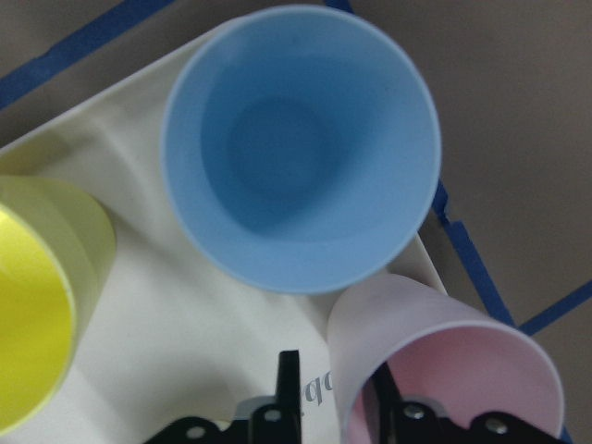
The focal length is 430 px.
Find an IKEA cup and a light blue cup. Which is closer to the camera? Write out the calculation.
IKEA cup: at (56, 231), depth ≈ 12.4 cm
Light blue cup: at (301, 133), depth ≈ 19.1 cm
Compare the depths: 12.4 < 19.1
Closer: IKEA cup
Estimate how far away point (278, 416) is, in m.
0.12
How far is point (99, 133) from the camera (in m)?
0.18
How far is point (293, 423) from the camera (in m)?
0.11
